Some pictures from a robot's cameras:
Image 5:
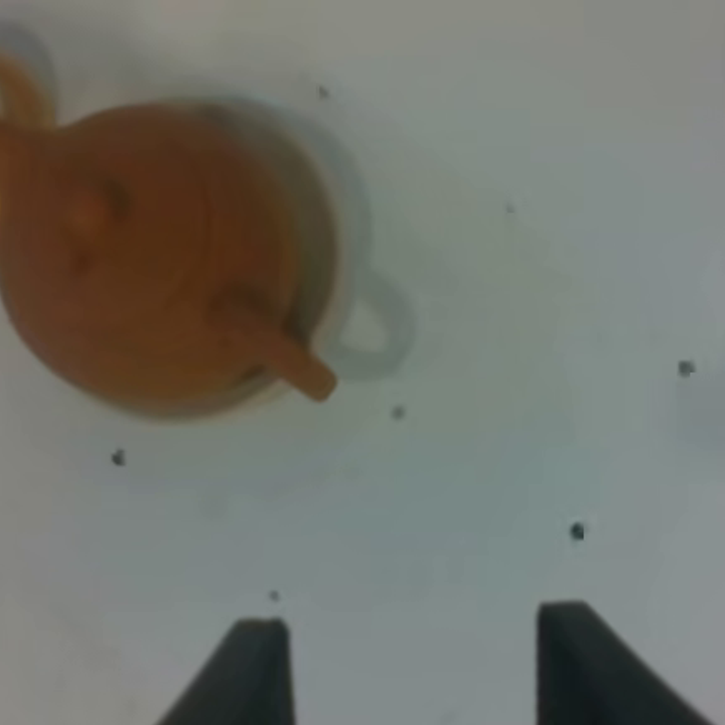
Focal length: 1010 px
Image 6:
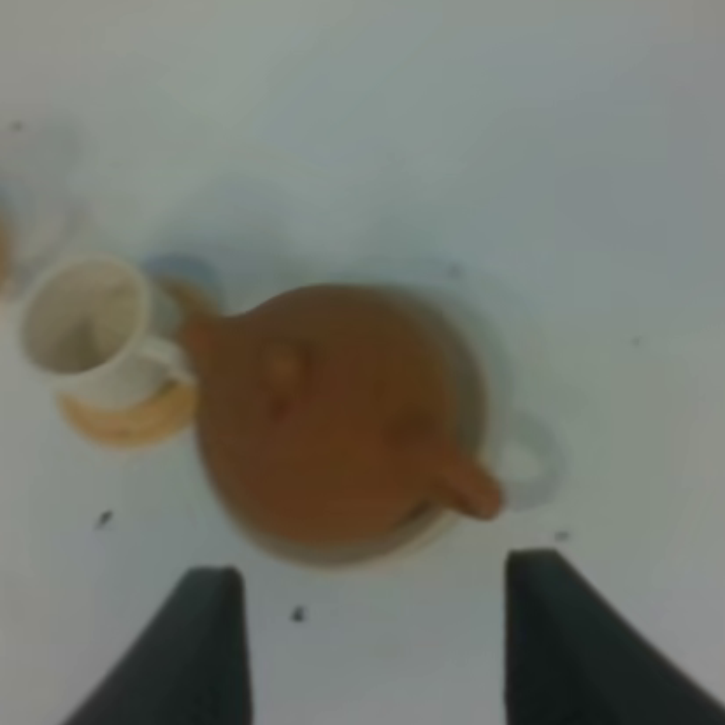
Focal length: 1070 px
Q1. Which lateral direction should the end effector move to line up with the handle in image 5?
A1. left

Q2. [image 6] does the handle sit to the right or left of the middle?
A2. left

